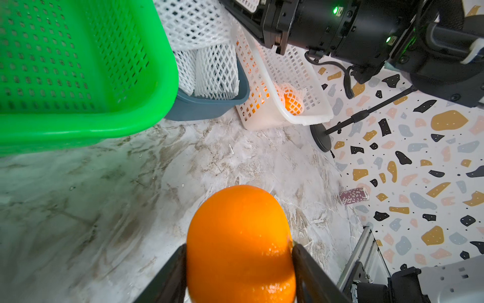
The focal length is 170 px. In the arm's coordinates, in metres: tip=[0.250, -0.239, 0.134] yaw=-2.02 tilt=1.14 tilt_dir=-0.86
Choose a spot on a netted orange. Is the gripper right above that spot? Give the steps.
Netted orange: pixel (292, 100)
Spot straight below the gripper: (239, 253)
Error right in the picture ≈ 0.183 m
Error up in the picture ≈ 0.272 m
Picture right, in the arm's axes = (cos(yaw), sin(yaw)) = (cos(-2.02), sin(-2.02)) = (-0.434, -0.901)
Picture up, in the arm's axes = (-sin(yaw), cos(yaw)) = (0.901, -0.434)
Move = error right × picture right + error up × picture up = 0.183 × (-0.434, -0.901) + 0.272 × (0.901, -0.434) = (0.166, -0.283) m
New position = tip + move = (0.250, -0.239) + (0.166, -0.283) = (0.416, -0.522) m
Distance to move = √(0.166² + (-0.283)²) = 0.328 m
Lined up (within 0.02 m)? 0.328 ≥ 0.02, so no
